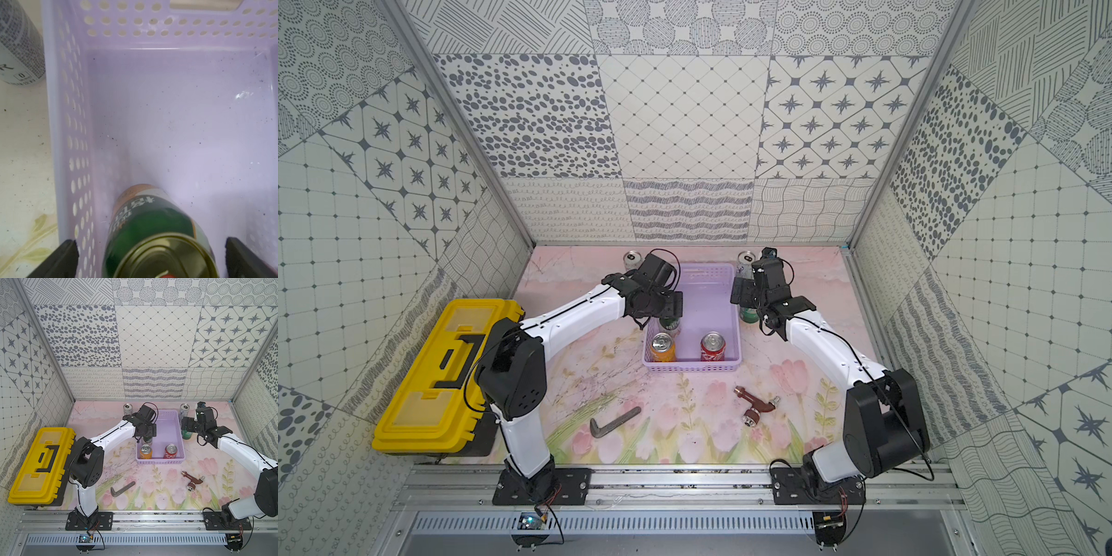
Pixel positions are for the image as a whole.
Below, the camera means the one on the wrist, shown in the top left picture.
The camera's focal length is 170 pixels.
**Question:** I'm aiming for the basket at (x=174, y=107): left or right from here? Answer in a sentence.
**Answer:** Relative to the gripper, the basket at (x=174, y=107) is on the right.

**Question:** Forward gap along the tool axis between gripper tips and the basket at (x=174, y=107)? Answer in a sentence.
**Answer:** The remaining forward travel before the fingers are even with the basket at (x=174, y=107) is 5.6 inches.

